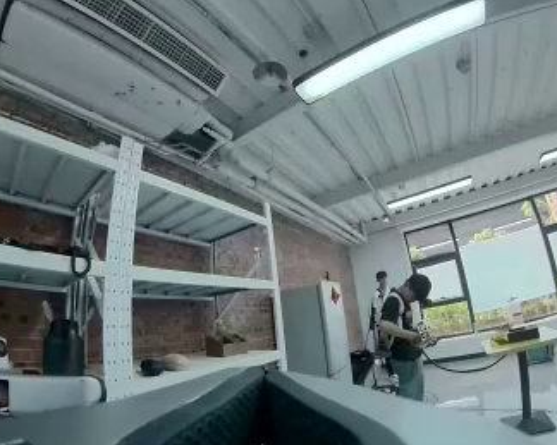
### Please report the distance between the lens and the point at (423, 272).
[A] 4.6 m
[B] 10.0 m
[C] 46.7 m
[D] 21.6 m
[A] 4.6 m

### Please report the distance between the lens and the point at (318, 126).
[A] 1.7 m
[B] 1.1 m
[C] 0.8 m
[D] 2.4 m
[D] 2.4 m

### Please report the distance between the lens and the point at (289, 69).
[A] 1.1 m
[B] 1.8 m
[B] 1.8 m

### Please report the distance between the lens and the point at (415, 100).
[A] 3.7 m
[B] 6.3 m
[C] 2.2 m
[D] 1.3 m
[C] 2.2 m

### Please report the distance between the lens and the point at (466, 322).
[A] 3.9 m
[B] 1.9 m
[A] 3.9 m

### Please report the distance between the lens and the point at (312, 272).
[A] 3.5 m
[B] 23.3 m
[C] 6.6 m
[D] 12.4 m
[A] 3.5 m

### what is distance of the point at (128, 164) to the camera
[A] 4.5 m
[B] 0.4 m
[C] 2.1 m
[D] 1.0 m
[D] 1.0 m

